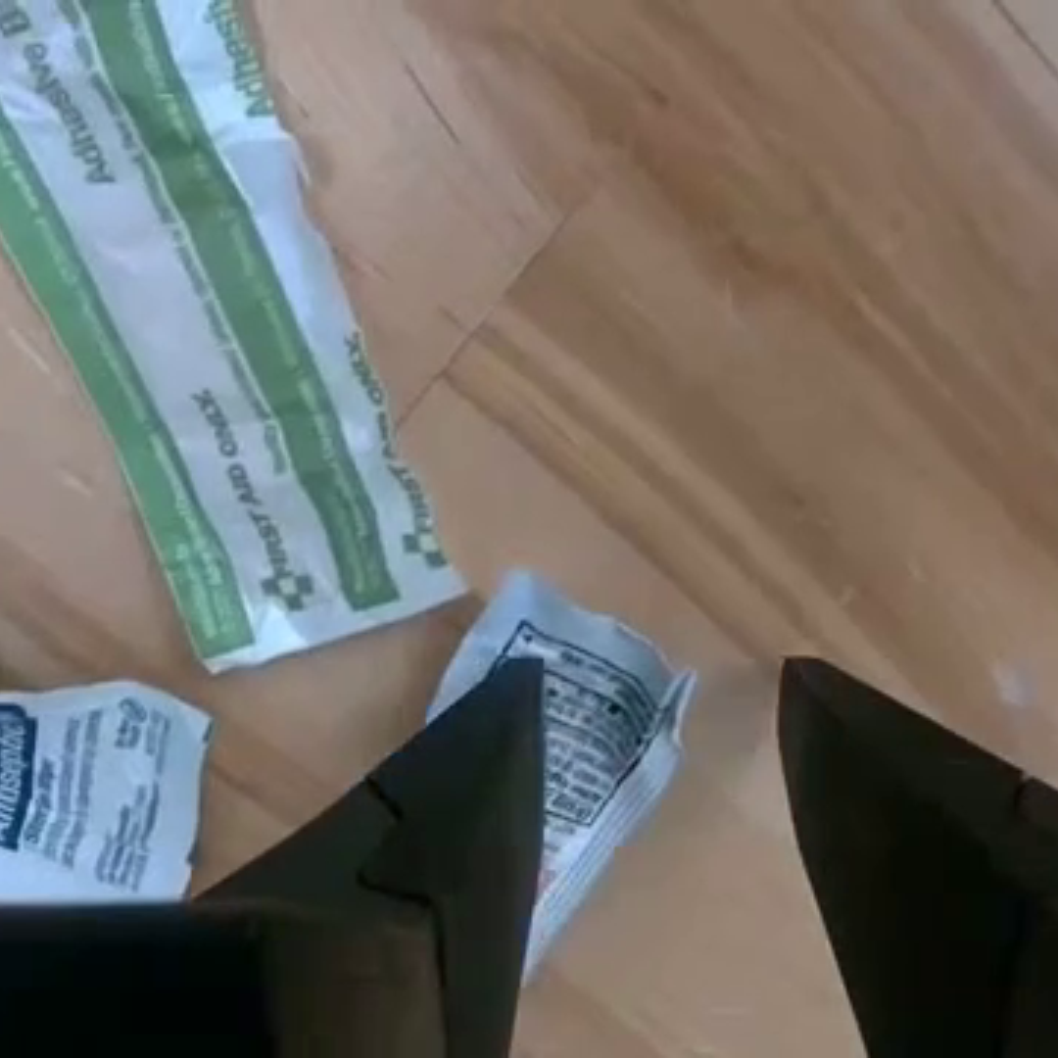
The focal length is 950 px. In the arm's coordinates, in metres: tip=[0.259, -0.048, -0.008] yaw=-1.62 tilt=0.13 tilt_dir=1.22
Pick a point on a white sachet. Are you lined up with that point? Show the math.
White sachet: pixel (574, 733)
Where the gripper would land: (680, 673)
Gap right in the image ≈ -0.013 m
Gap up in the image ≈ -0.008 m
Image right, in the arm's axes = (cos(yaw), sin(yaw)) = (cos(-1.62), sin(-1.62)) = (-0.049, -0.999)
Image up, in the arm's axes = (-sin(yaw), cos(yaw)) = (0.999, -0.049)
Move = gap right · image right + gap up · image up = -0.013 · (-0.049, -0.999) + (-0.008) · (0.999, -0.049) = (-0.007, 0.013) m
Target = tip + move = (0.259, -0.048) + (-0.007, 0.013) = (0.252, -0.035) m
Length of the move = √((-0.007)² + 0.013²) = 0.015 m
Lined up (within 0.02 m)? 0.015 < 0.02, so yes
